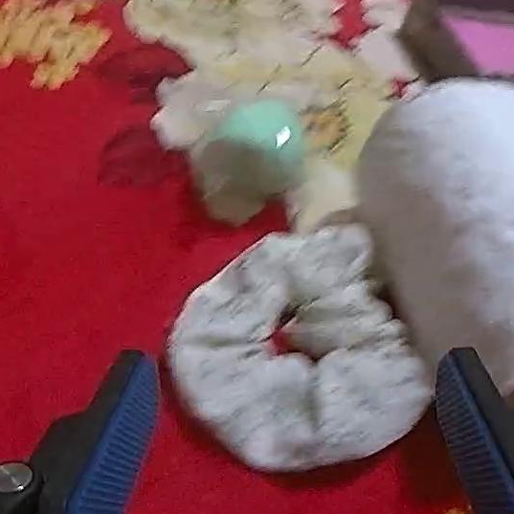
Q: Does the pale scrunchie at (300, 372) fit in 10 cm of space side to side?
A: Yes
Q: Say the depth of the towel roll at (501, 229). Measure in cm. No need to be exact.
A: 19 cm
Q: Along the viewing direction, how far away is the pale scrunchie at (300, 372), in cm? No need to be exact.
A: 20 cm
